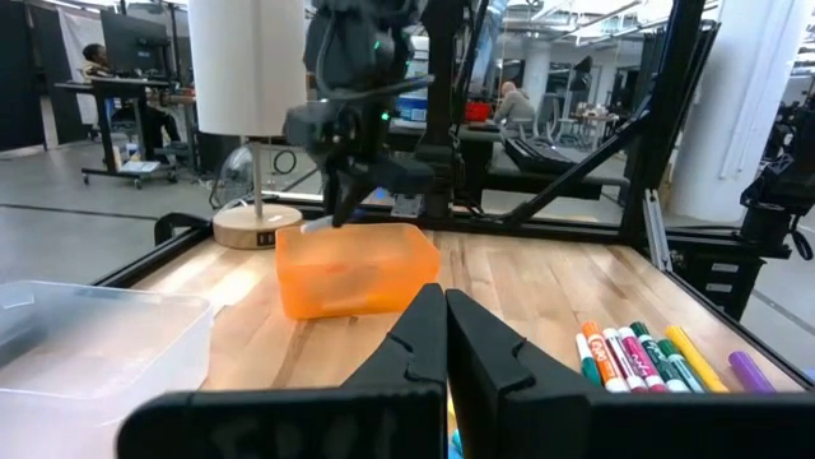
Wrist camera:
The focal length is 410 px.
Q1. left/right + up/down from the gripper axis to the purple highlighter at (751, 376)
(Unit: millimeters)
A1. Right 271 mm / down 170 mm.

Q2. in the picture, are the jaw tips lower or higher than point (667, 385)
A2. Higher.

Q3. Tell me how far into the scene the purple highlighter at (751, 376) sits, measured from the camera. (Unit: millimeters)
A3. About 337 mm.

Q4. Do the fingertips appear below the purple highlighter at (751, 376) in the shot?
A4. No.

